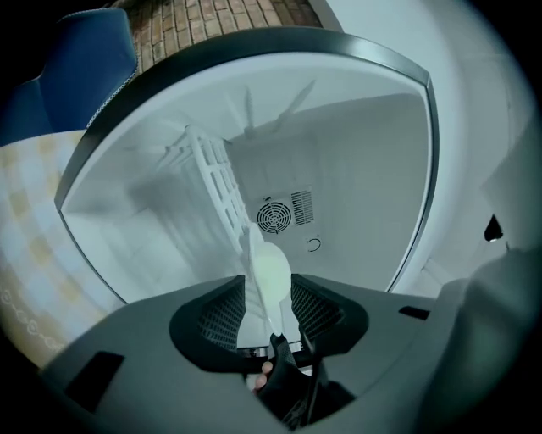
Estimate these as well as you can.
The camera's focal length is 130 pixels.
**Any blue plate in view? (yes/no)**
no

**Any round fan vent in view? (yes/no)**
yes

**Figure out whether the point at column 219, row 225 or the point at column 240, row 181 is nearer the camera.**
point at column 240, row 181

